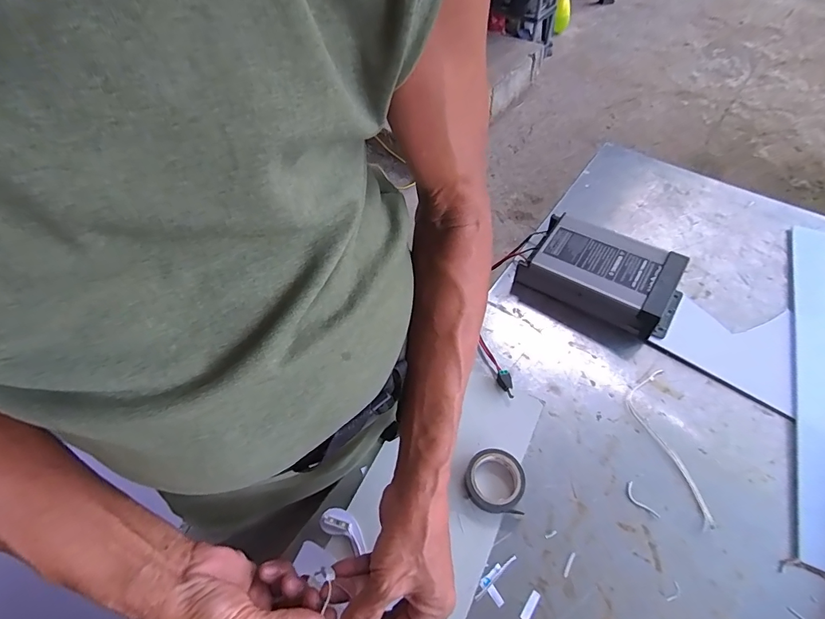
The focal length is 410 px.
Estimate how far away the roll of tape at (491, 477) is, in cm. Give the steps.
Edge pixels: (495, 448), (495, 513)
Real size ≈ 6.5 cm
Apparent size = 513 − 448 = 65 px
Depth = focal length × real size ÷ apparent size = 410 × 6.5 ÷ 65 = 41.0 cm
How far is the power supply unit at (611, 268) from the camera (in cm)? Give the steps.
Edge pixels: (540, 241), (671, 301)
Real size ≈ 18.5 cm
Apparent size = √((671 − 540)² + (301 − 241)²) = 144 px
Depth = focal length × real size ÷ apparent size = 410 × 18.5 ÷ 144 = 52.7 cm
